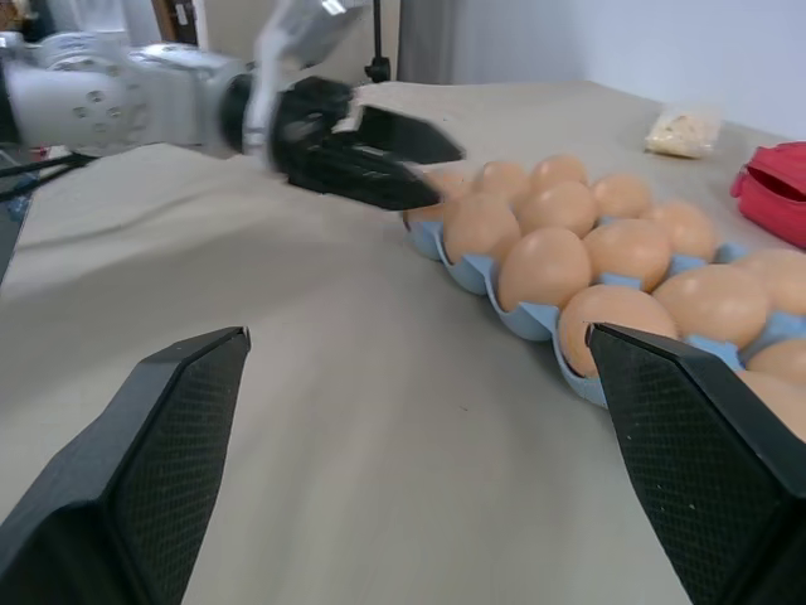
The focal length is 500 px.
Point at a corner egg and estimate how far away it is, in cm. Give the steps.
Location: (547, 267)
Edge pixels: (500, 272), (589, 264)
Size in the image = sqrt((589 - 500)^2 + (272 - 264)^2) = 89 px
True size ≈ 4.0 cm
Distance from the camera = focal length * true size / size in the image = 500 * 4.0 / 89 = 22.5 cm
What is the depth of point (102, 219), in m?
0.340
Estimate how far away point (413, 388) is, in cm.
21.7
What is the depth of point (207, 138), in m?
0.294
